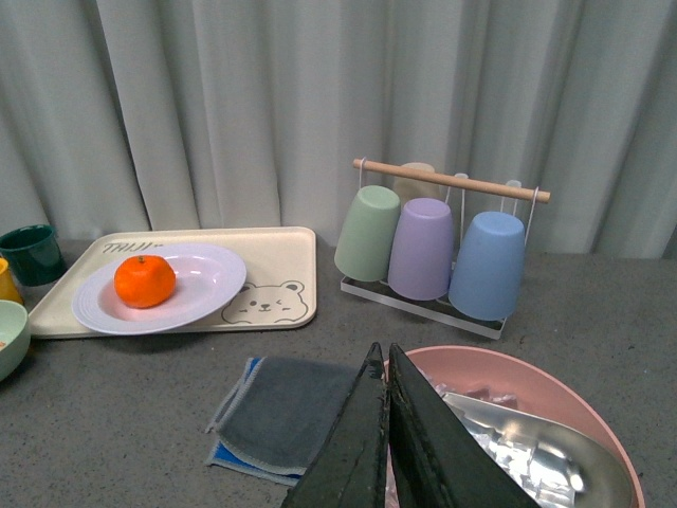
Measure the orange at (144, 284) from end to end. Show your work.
Physical size ≈ 6.9 cm
Endpoints: (144, 255), (144, 307)
Size in pixels = 307 - 255 = 52 px
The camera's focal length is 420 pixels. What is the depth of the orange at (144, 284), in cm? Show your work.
Distance from the camera = focal length · physical size / size in pixels = 420 · 6.9 / 52 = 55.7 cm
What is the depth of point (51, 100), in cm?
61.4
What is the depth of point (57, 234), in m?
0.770
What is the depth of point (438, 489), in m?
0.063
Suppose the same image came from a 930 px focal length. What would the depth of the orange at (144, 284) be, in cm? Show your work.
Distance from the camera = focal length · physical size / size in pixels = 930 · 6.9 / 52 = 123.4 cm
